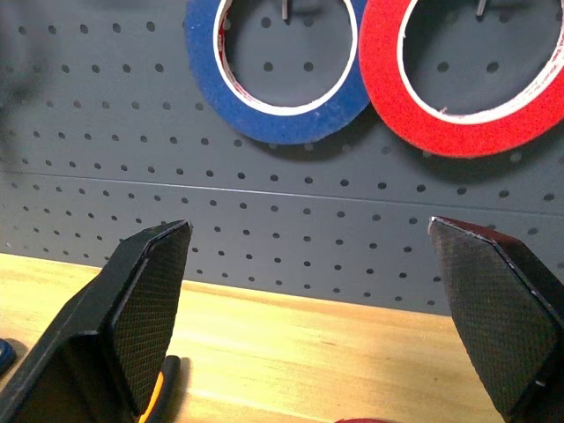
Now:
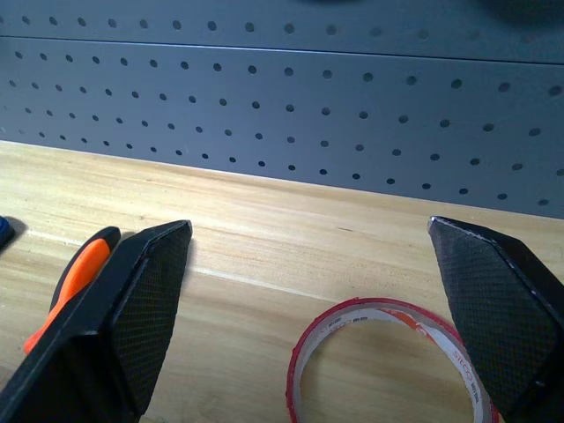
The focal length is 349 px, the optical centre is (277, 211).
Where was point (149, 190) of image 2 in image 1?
hidden
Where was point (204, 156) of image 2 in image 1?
[199, 271]
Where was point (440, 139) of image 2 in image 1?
[405, 261]
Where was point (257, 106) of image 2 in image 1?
[248, 233]
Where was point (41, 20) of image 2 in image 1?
[62, 163]
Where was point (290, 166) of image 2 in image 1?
[277, 281]
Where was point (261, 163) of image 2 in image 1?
[251, 278]
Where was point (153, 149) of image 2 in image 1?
hidden
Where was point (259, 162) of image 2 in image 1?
[249, 278]
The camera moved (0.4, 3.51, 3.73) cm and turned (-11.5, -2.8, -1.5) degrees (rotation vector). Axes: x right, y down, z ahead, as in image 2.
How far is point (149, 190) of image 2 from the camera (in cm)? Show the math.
Same point in image 1: hidden, so can't triangulate
Depth: about 28.5 cm
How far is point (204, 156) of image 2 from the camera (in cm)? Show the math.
Same point in image 1: (199, 271)
Lens distortion: small
Without the rotation = (199, 271) rotated by (11.5, 2.8, 1.5) degrees = (217, 198)
Disparity in y = 198 - 156 = 42 px
Pixels from centre = 198 - 211 = -13 px
Depth = (focal length * move down - pixels from centre * move ahead) / disparity = (349 * 3.51 - (-13) * 3.73) / 42 = (1224.99 - (-48.49)) / 42 = 1273.48 / 42 = 30.3 cm
